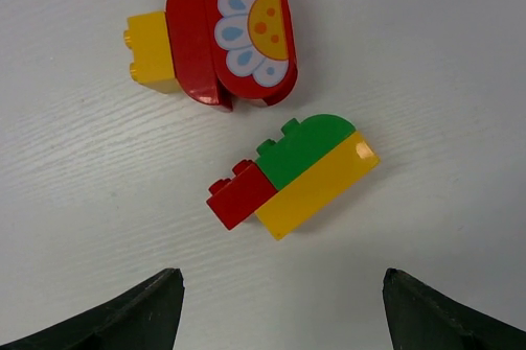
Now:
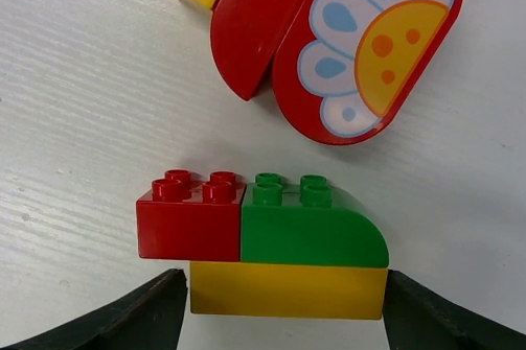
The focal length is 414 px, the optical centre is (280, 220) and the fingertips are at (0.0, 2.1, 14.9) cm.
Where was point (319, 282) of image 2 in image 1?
[325, 171]
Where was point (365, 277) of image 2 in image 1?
[348, 145]
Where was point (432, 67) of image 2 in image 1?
[298, 19]
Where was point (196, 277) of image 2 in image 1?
[262, 221]
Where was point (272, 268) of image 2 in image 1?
[295, 182]
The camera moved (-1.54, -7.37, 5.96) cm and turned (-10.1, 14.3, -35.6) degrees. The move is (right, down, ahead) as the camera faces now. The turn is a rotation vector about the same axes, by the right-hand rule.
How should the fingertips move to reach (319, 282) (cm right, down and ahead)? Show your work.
Same point in image 1: (325, 171)
Lens distortion: small
With the camera's turn undone = (325, 171) rotated by (10.1, -14.3, 35.6) degrees = (271, 105)
Shift in y = 105 - 282 = -177 px
Pixels from centre = 105 - 220 = -115 px
Depth = (focal length * move down - pixels from centre * move ahead) / shift = (414 * (-7.37) - (-115) * 5.96) / (-177) = (-3051.18 - (-685.4)) / (-177) = -2365.78 / (-177) = 13.4 cm
Right of the camera = (x - centre x) * depth / focal length = (319 - 280) * 13.4 / 414 = 1.3 cm
Down from the camera = (y - centre y) * depth / focal length = (282 - 220) * 13.4 / 414 = 2.0 cm
From the fingertips = (right, down, depth) - fingertips = (1.3, 2.0, 13.4) - (0.0, 2.1, 14.9) = (1.3, -0.1, -1.5) cm
If I closed now, would that point be between the fingertips? maybe
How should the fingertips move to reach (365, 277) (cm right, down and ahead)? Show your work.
Same point in image 1: (348, 145)
Lens distortion: small
With the camera's turn undone = (348, 145) rotated by (10.1, -14.3, 35.6) degrees = (305, 98)
Shift in y = 98 - 277 = -179 px
Pixels from centre = 98 - 220 = -122 px
Depth = (focal length * move down - pixels from centre * move ahead) / shift = (414 * (-7.37) - (-122) * 5.96) / (-179) = (-3051.18 - (-727.12)) / (-179) = -2324.06 / (-179) = 13.0 cm
Right of the camera = (x - centre x) * depth / focal length = (365 - 280) * 13.0 / 414 = 2.7 cm
Down from the camera = (y - centre y) * depth / focal length = (277 - 220) * 13.0 / 414 = 1.8 cm
From the fingertips = (right, down, depth) - fingertips = (2.7, 1.8, 13.0) - (0.0, 2.1, 14.9) = (2.7, -0.3, -1.9) cm
If I closed now, would that point be between the fingertips? maybe
